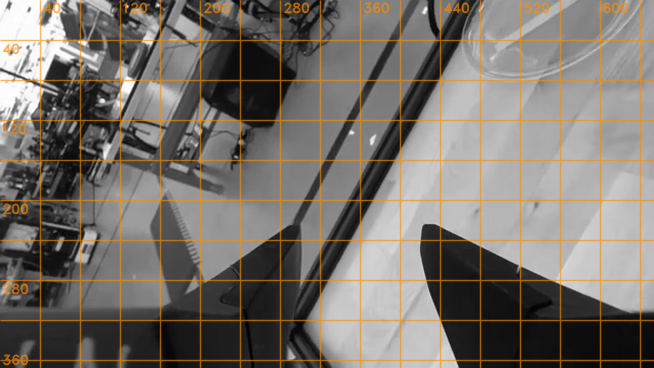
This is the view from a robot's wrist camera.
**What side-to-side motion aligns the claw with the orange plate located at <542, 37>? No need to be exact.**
20 cm to the right

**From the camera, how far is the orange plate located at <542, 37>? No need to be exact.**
Roughly 33 cm

